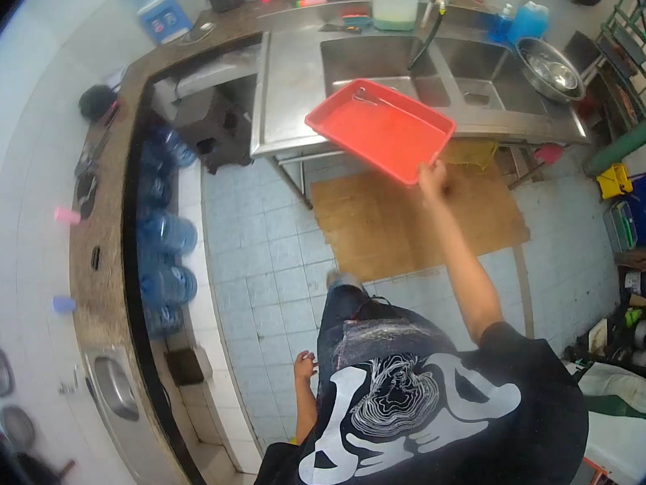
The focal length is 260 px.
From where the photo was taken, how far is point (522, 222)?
4.786ft

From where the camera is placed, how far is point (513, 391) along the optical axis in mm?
185

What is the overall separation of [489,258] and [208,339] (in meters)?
2.045

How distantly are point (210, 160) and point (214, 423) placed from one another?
2011mm

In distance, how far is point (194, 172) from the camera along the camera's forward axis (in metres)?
1.779

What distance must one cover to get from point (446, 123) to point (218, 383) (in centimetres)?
194.7

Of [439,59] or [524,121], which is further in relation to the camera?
[439,59]

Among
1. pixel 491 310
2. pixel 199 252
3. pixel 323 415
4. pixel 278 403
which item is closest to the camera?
pixel 323 415

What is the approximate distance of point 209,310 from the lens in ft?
5.164

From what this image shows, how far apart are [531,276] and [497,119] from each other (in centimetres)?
124.3

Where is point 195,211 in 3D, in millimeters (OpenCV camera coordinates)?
(-964, -225, 1738)

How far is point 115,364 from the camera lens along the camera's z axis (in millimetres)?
813

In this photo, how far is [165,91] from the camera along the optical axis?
51.28 inches

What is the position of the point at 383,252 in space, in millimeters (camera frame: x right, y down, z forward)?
(387, 66, 1621)

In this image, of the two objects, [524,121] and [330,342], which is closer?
[330,342]

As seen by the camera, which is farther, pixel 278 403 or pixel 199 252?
pixel 199 252

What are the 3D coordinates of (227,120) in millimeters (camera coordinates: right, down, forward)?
(-693, -868, 1594)

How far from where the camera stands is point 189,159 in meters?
1.757

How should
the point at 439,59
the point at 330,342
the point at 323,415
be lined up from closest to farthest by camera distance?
the point at 323,415, the point at 330,342, the point at 439,59

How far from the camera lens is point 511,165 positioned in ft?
4.409

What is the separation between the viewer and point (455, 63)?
1138 millimetres

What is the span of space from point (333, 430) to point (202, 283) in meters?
1.563

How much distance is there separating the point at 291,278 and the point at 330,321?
0.950 m
